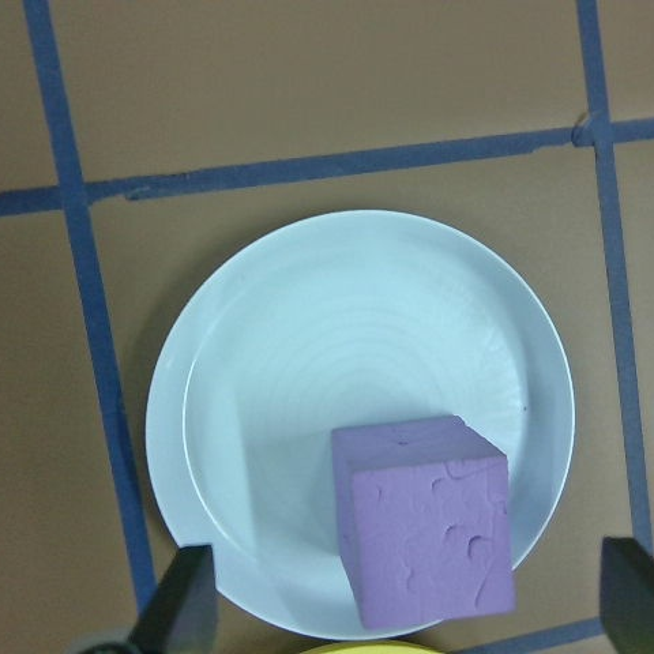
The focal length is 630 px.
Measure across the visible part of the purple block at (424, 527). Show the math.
Physical size ≈ 8.3 cm
Opposite edges: (413, 421), (435, 619)
Size in the image = √((435 − 413)² + (619 − 421)²) = 199 px
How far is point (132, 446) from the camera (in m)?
0.279
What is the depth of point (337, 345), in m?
0.287
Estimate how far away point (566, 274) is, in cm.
30.6
